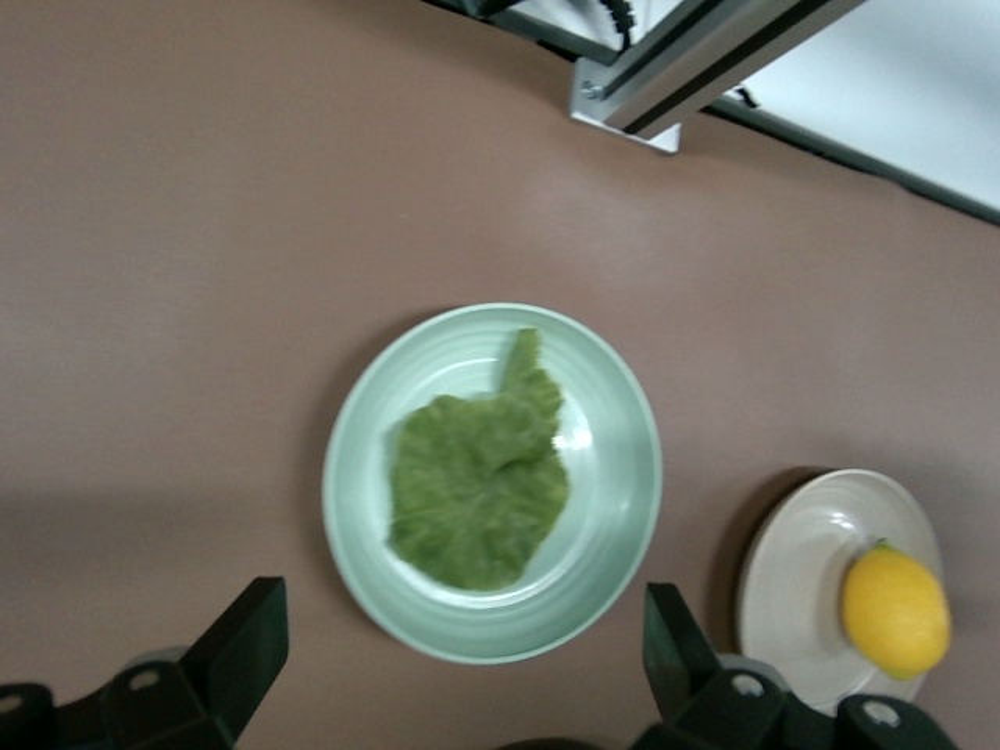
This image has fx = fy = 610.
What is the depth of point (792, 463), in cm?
44.9
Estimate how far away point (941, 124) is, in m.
0.522
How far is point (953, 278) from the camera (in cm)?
52.4
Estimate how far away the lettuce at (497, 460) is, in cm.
35.2
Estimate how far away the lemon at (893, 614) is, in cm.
43.6
